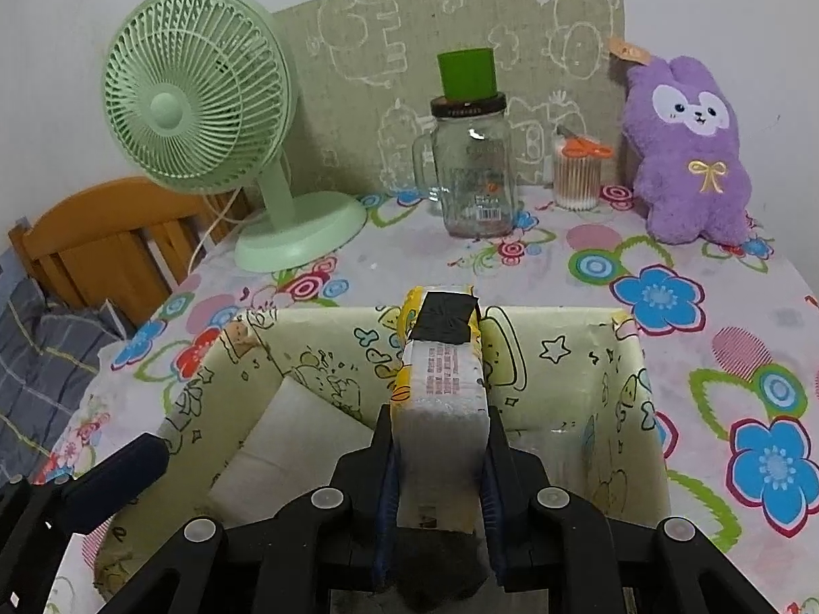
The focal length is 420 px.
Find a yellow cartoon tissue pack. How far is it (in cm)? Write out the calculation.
Location: (438, 398)
Opposite edges: (391, 408), (487, 408)
Span in pixels = 487 - 391 = 96 px
Physical span ≈ 2.2 cm
Depth = focal length × physical span / span in pixels = 420 × 2.2 / 96 = 9.6 cm
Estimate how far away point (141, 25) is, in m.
0.227
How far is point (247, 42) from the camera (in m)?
0.260
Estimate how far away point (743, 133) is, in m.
0.397
